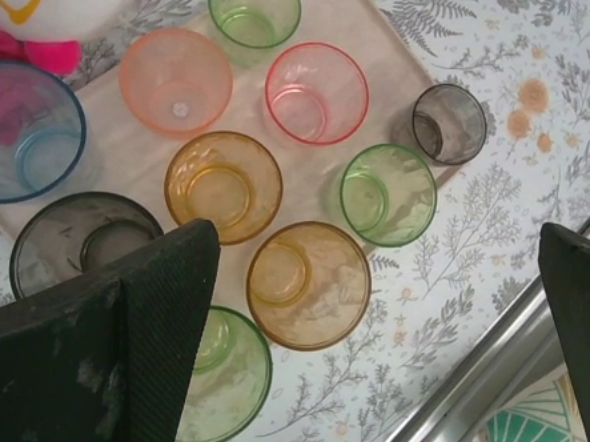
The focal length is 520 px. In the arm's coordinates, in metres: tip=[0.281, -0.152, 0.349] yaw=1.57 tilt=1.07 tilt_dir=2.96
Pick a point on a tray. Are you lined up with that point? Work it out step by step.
Tray: at (127, 157)
Where the gripper would land, going straight down: (275, 244)
Offset right in the picture: about -0.114 m
Offset up in the picture: about 0.073 m
Picture right, in the arm's axes = (cos(yaw), sin(yaw)) = (cos(1.57), sin(1.57)) = (0.001, 1.000)
Picture up, in the arm's axes = (-sin(yaw), cos(yaw)) = (-1.000, 0.001)
Move = offset right * picture right + offset up * picture up = -0.114 * (0.001, 1.000) + 0.073 * (-1.000, 0.001) = (-0.073, -0.114) m
Goal = tip + move = (0.281, -0.152) + (-0.073, -0.114) = (0.208, -0.266) m
Length of the move = sqrt((-0.073)^2 + (-0.114)^2) = 0.135 m
Lined up (within 0.02 m)? 0.135 >= 0.02, so no
